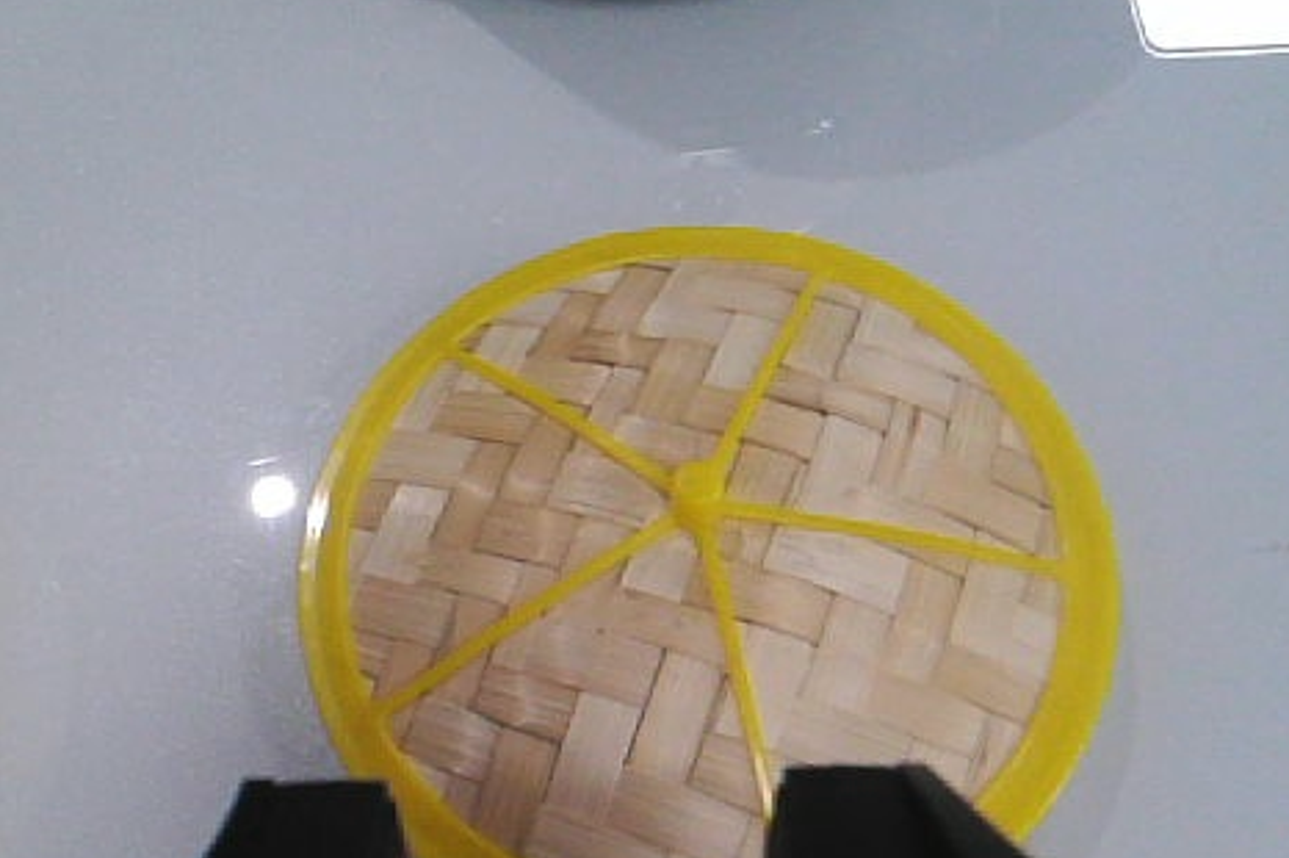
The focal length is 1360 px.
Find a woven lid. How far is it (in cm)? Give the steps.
Pixel: (701, 510)
Edges: (348, 765), (1053, 405)
Size in the image = sqrt((1053 - 348)^2 + (765 - 405)^2) = 792 px
Physical size ≈ 21.9 cm
Distance from the camera = focal length * physical size / size in the image = 1360 * 21.9 / 792 = 37.6 cm
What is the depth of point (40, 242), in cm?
46.2
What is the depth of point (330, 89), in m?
0.49
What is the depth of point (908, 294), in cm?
40.7
